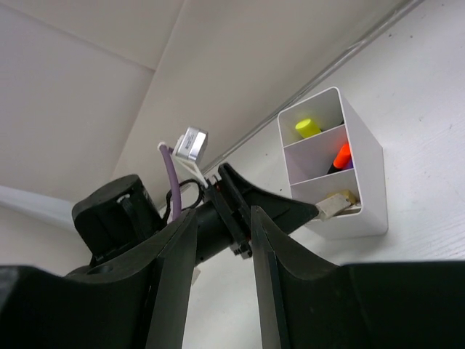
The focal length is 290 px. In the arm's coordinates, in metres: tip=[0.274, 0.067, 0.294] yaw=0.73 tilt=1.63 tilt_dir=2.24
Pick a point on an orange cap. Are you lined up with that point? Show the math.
Orange cap: pixel (343, 158)
Spot straight below the gripper: (426, 329)
Error right in the picture: about 0.013 m (as if seen from straight overhead; perspective puts the point's pixel left of the landing spot)
Error up in the picture: about 0.181 m
Picture right, in the arm's axes = (cos(yaw), sin(yaw)) = (cos(0.73), sin(0.73)) = (0.745, 0.667)
Picture up, in the arm's axes = (-sin(yaw), cos(yaw)) = (-0.667, 0.745)
Move = error right * picture right + error up * picture up = 0.013 * (0.745, 0.667) + 0.181 * (-0.667, 0.745) = (-0.111, 0.144) m
Target = tip + move = (0.274, 0.067) + (-0.111, 0.144) = (0.163, 0.211) m
Length of the move = sqrt((-0.111)^2 + 0.144^2) = 0.182 m
Lined up (within 0.02 m)? 0.182 >= 0.02, so no
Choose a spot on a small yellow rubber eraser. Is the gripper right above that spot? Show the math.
Small yellow rubber eraser: pixel (307, 127)
Spot straight below the gripper: (426, 329)
Error right in the picture: about -0.009 m
Error up in the picture: about 0.240 m
Picture right, in the arm's axes = (cos(yaw), sin(yaw)) = (cos(0.73), sin(0.73)) = (0.745, 0.667)
Picture up, in the arm's axes = (-sin(yaw), cos(yaw)) = (-0.667, 0.745)
Move = error right * picture right + error up * picture up = -0.009 * (0.745, 0.667) + 0.240 * (-0.667, 0.745) = (-0.167, 0.173) m
Target = tip + move = (0.274, 0.067) + (-0.167, 0.173) = (0.107, 0.240) m
Length of the move = sqrt((-0.167)^2 + 0.173^2) = 0.240 m
Lined up (within 0.02 m)? 0.240 >= 0.02, so no
